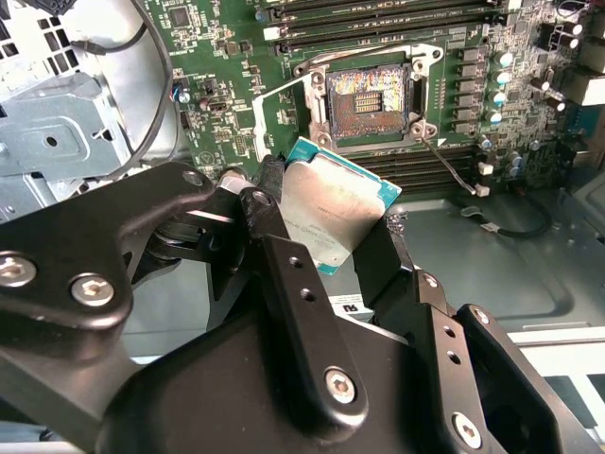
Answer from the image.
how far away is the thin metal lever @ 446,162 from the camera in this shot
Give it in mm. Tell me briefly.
Looking through the camera, the thin metal lever @ 446,162 is about 298 millimeters away.
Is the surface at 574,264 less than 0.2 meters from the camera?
no
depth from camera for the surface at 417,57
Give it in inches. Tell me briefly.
The distance from the camera to the surface at 417,57 is 10.0 inches.
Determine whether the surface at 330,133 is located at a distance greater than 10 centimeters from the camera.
yes
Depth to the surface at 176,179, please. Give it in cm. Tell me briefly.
The camera sees the surface at 176,179 at a depth of 10.1 centimeters.
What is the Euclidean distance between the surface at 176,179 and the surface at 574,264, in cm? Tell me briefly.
The estimated distance from the surface at 574,264 to the surface at 176,179 is 26.2 centimeters.
